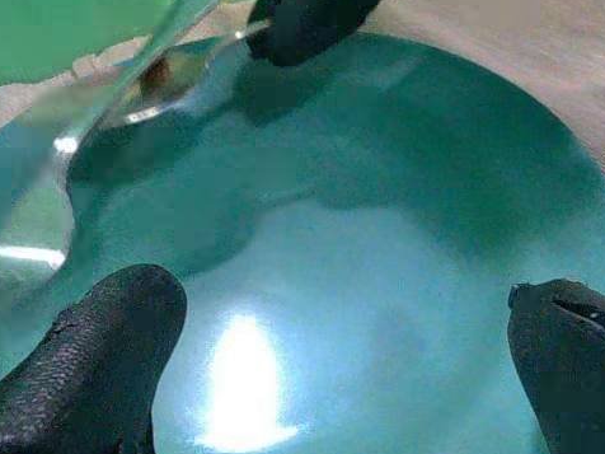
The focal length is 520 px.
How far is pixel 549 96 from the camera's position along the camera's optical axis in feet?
0.735

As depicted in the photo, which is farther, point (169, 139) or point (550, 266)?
point (169, 139)

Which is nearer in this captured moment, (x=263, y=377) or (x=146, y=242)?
(x=263, y=377)

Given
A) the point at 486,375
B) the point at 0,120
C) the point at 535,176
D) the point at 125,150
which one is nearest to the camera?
the point at 486,375

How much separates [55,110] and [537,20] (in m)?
0.234

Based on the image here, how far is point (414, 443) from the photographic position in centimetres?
12.6

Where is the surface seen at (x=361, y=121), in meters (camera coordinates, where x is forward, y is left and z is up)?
(0.214, -0.024, 0.043)

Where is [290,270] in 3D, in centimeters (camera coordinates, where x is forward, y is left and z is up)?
(17.7, 0.4, -1.5)

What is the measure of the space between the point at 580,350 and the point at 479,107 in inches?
5.35

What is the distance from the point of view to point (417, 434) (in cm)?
12.9

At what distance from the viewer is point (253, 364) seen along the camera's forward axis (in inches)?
6.12

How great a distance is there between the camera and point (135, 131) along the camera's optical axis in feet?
0.716

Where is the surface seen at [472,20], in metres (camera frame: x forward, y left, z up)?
(0.271, -0.088, 0.106)

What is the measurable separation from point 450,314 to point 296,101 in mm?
115

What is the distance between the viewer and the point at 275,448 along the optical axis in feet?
0.449

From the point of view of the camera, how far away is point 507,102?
0.623 feet

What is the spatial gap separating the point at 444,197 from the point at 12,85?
0.836ft

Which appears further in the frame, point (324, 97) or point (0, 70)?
point (0, 70)

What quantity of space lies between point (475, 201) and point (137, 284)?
0.422 ft

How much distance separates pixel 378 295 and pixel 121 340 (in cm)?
10.5

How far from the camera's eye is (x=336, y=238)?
0.184m

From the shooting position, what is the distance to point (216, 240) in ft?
0.625

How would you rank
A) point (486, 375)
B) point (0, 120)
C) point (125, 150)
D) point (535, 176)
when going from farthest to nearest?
point (0, 120)
point (125, 150)
point (535, 176)
point (486, 375)
